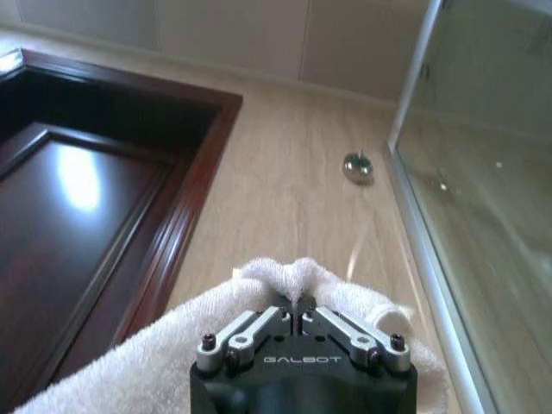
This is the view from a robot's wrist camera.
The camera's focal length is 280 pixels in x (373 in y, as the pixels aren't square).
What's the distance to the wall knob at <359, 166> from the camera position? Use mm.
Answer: Around 769 millimeters.
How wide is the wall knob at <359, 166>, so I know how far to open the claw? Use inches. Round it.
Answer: Approximately 3 inches.
